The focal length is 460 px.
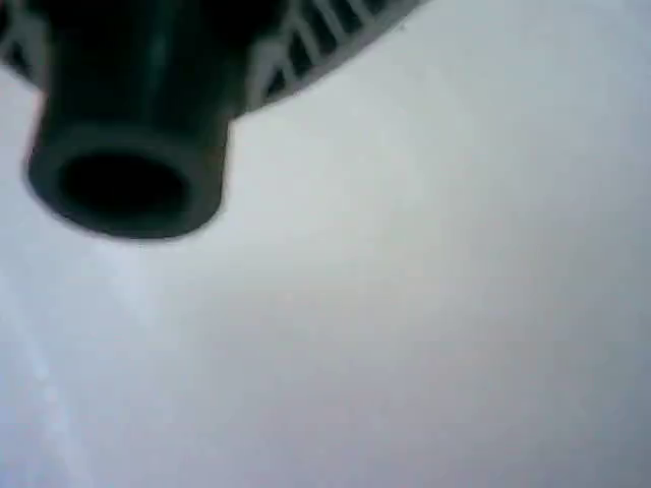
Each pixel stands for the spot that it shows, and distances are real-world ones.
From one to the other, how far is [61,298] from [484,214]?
0.584 ft

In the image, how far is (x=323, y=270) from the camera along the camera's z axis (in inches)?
7.47

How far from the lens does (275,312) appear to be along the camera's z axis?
198 millimetres

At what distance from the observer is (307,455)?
23.7 centimetres

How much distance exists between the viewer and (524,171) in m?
0.172

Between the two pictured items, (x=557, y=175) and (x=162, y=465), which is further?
(x=162, y=465)

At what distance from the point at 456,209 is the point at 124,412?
182 mm

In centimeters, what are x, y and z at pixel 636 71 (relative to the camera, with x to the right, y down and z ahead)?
(10.3, -5.9, 15.7)

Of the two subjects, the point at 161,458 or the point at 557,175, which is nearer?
the point at 557,175

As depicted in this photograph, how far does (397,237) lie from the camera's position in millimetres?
183

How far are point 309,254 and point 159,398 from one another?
106mm

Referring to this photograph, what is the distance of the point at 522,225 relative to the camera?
18.2 cm

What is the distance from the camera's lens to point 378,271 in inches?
7.49

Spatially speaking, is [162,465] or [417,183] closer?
[417,183]

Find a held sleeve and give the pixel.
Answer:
(125, 183)

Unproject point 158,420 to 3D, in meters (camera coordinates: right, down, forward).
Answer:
(-0.087, 0.086, 0.225)

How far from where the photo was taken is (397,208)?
0.178 meters
